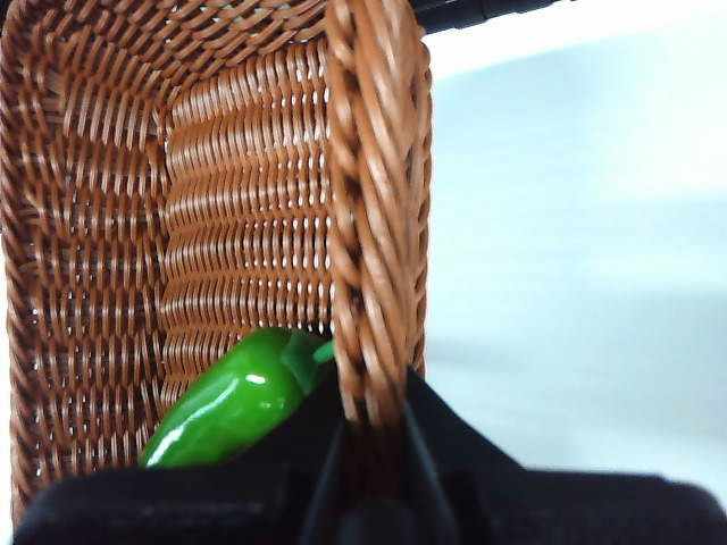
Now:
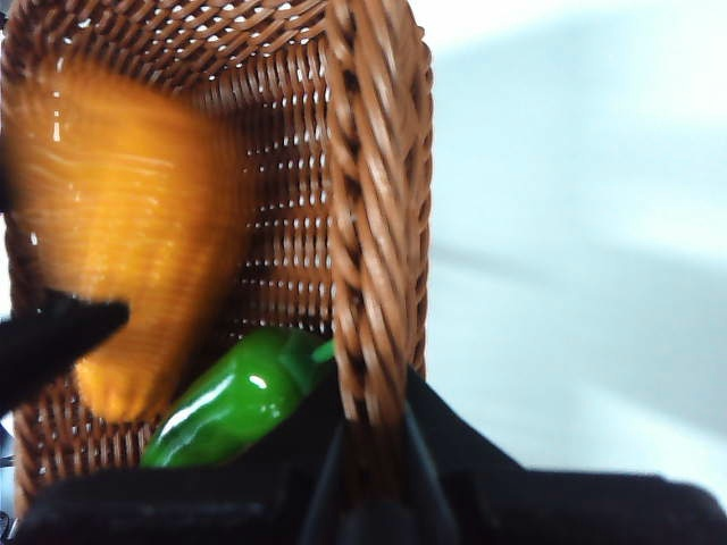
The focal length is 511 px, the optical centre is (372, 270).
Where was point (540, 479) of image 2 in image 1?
on the gripper
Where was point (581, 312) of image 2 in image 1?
hidden
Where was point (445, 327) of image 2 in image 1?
hidden
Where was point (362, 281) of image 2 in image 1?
moved
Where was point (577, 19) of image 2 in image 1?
hidden
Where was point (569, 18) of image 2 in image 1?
hidden
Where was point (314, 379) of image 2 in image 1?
moved
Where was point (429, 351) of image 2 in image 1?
hidden
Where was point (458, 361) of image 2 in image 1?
hidden
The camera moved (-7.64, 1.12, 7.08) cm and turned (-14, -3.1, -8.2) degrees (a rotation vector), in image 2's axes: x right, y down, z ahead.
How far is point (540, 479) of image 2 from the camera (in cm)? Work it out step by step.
In image 1: it moves with the camera, so can't triangulate
Estimated depth ~ 5.8 cm
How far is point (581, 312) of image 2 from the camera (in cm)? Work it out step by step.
In image 1: hidden, so can't triangulate
Estimated depth ~ 25.3 cm
